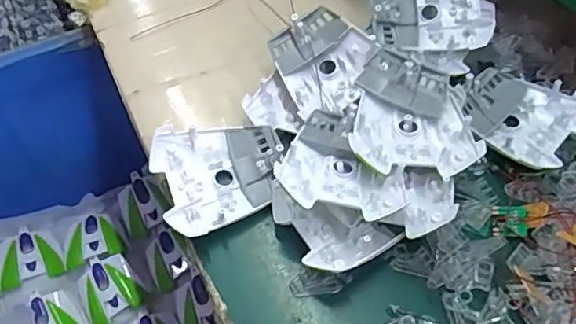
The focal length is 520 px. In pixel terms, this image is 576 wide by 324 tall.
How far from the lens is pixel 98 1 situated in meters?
0.589

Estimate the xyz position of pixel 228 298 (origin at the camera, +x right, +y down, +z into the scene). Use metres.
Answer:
(-0.045, 0.104, 0.398)

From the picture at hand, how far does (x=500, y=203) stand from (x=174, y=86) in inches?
12.71

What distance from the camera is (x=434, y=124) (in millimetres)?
441

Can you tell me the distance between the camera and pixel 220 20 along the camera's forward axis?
56.7 cm

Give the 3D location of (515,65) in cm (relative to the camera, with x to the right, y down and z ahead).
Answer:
(22.4, -9.4, 51.2)

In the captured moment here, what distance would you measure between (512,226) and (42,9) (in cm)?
72.3

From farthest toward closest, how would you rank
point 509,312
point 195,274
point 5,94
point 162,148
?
point 195,274 > point 5,94 > point 162,148 > point 509,312

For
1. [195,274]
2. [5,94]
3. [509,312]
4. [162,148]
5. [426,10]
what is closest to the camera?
[509,312]

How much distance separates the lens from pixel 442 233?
0.413m

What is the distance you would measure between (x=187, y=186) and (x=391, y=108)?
18.6 centimetres

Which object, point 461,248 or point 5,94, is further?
point 5,94

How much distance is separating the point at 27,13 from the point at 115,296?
43.5 cm

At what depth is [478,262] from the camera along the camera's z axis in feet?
1.306

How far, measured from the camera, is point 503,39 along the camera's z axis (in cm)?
51.5

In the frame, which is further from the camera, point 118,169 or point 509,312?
point 118,169

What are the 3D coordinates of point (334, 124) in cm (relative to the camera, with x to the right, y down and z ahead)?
(4.1, -3.3, 45.6)

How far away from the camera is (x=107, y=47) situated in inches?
21.85

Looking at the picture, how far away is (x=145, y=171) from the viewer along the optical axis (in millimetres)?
866

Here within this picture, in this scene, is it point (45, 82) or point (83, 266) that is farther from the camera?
point (83, 266)

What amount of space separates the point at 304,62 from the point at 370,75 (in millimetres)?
70

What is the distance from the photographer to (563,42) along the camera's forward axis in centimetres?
51.0

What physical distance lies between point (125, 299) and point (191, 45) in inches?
16.45
